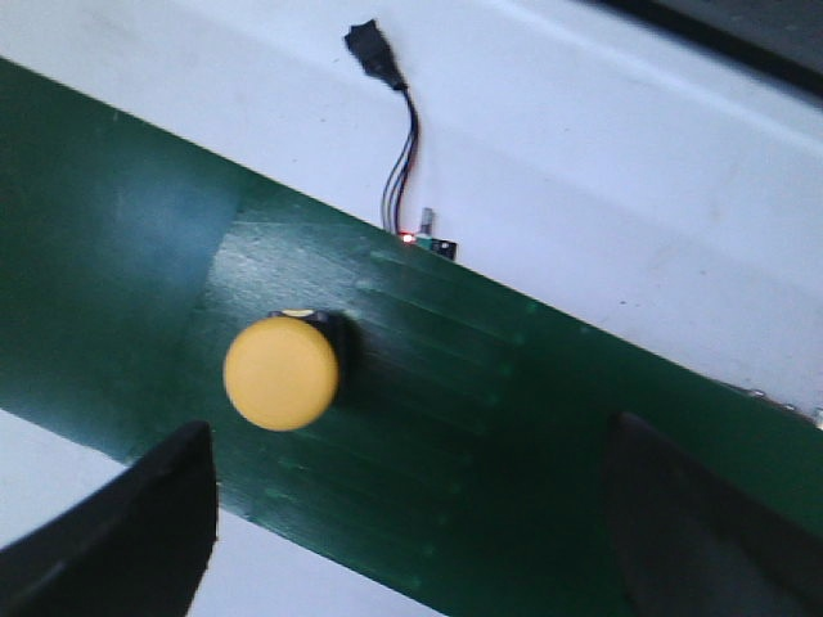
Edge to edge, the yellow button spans 3.4 cm.
